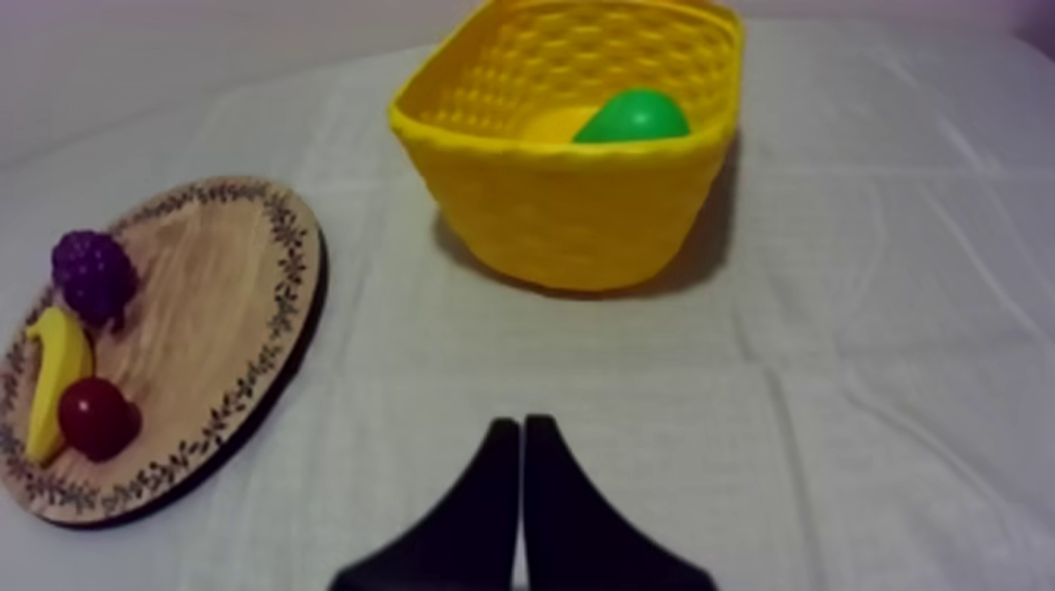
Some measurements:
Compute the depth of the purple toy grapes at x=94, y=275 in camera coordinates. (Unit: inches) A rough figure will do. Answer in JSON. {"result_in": 14}
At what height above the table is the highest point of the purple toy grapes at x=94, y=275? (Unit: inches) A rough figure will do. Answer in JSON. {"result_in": 2}
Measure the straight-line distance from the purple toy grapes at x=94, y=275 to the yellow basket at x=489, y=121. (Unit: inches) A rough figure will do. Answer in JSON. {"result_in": 12}
